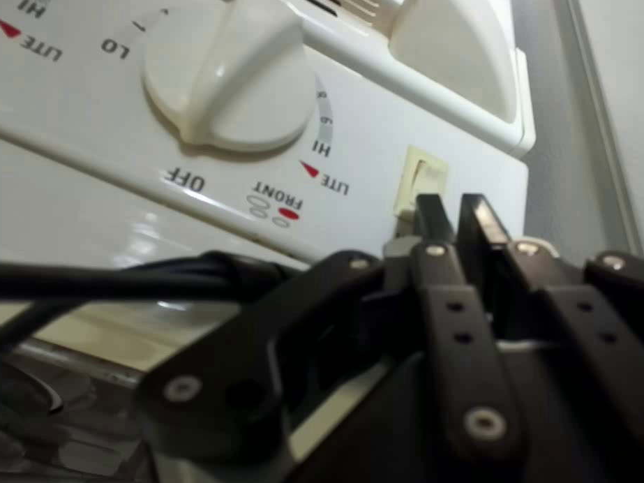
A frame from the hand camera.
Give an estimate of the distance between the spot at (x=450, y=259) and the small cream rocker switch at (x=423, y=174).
7.2 cm
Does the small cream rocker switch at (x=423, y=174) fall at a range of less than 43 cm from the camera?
Yep.
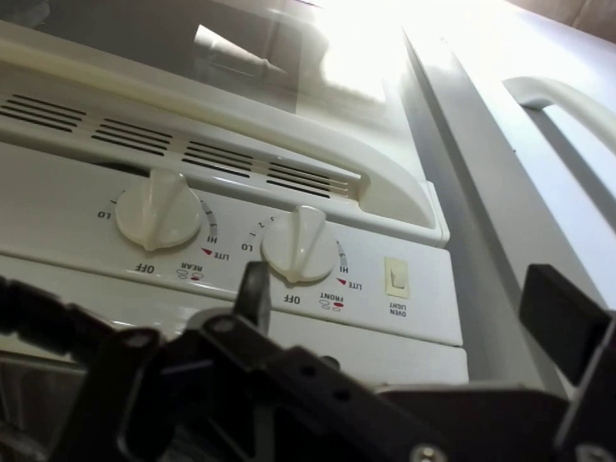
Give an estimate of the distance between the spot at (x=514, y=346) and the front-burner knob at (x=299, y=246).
14.9 cm
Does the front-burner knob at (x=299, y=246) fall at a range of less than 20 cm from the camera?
Nope.
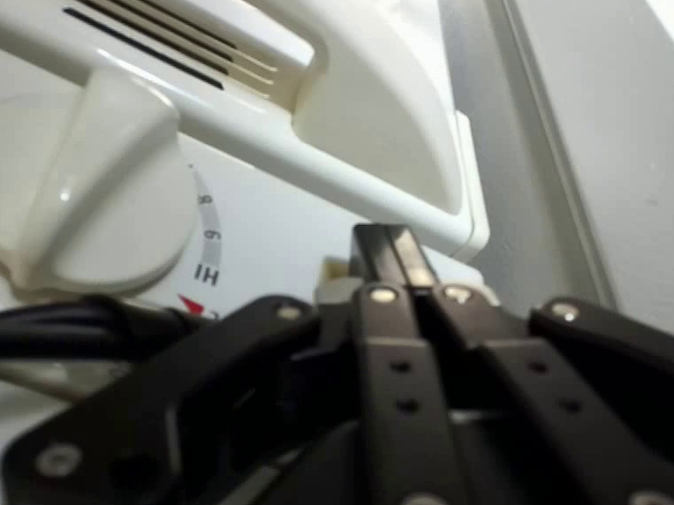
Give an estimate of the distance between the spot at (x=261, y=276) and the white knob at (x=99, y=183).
4.8 cm
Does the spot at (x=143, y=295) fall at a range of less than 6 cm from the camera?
Nope.
